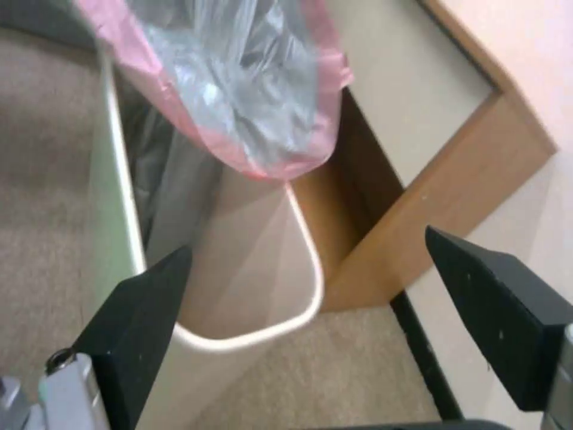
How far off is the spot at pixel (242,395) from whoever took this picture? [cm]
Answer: In this image, the depth of the spot at pixel (242,395) is roughly 46 centimetres.
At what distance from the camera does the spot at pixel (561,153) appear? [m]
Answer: From where the picture was taken, the spot at pixel (561,153) is about 0.54 metres away.
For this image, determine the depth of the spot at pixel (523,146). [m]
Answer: The z-distance from the camera to the spot at pixel (523,146) is 0.47 metres.
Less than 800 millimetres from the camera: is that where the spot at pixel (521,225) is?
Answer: yes
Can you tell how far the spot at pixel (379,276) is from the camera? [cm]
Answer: The distance between the lens and the spot at pixel (379,276) is 63 centimetres.
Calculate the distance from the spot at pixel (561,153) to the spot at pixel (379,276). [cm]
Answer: The straight-line distance between the spot at pixel (561,153) and the spot at pixel (379,276) is 38 centimetres.
